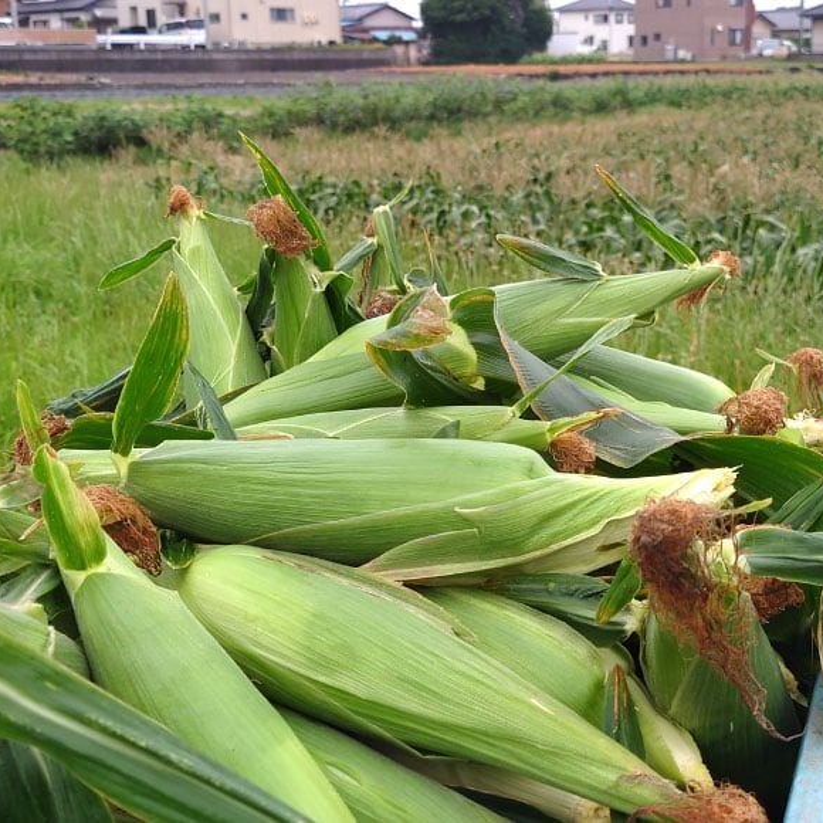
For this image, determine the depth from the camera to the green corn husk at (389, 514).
It's about 26.1 inches away.
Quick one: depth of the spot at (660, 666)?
The spot at (660, 666) sits about 25.2 inches away.
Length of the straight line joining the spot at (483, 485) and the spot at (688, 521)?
Looks like 4.3 inches.
